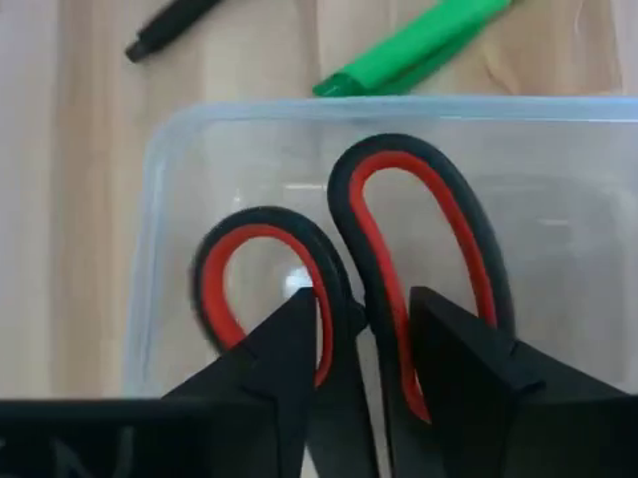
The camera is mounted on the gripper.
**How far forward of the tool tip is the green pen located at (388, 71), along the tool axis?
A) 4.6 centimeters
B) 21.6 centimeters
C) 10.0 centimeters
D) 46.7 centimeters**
A)

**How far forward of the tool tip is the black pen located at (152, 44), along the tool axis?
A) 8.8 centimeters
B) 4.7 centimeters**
A)

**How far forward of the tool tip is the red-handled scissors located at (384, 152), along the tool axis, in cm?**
1.0 centimeters

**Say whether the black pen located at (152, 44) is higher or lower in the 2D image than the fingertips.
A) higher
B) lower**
A)

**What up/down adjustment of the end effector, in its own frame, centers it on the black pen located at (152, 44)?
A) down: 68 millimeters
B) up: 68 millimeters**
B)

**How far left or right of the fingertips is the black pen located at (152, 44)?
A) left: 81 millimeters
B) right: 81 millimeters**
A)

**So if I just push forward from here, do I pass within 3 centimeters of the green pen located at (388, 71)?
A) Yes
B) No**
B)

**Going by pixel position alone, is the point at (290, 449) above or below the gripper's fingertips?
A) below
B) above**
A)

